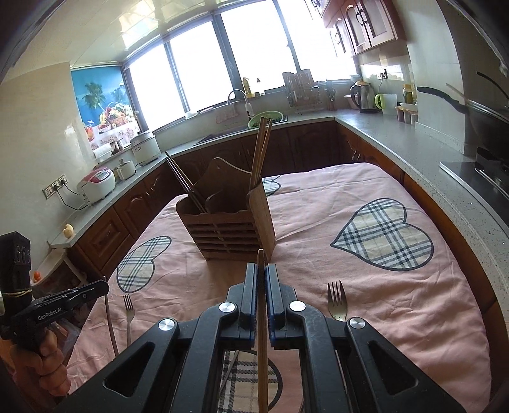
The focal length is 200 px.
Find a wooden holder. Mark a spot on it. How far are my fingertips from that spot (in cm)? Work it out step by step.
Where the fingertips would meet: at (259, 271), depth: about 12.9 cm
Wooden holder: at (234, 235), depth: about 32.4 cm
Ahead = object depth - fingertip depth = 32.4 - 12.9 = 19.5 cm
Right of the fingertips: about -4.1 cm
Down from the fingertips: about -0.7 cm
Straight-line distance = sqrt(ahead^2 + right^2 + down^2) = sqrt(19.5^2 + (-4.1)^2 + (-0.7)^2) = 19.9 cm
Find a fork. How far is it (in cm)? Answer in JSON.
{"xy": [336, 299], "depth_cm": 24.5}
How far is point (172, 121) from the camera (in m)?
1.982
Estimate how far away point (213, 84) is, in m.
1.752
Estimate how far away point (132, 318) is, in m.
0.294
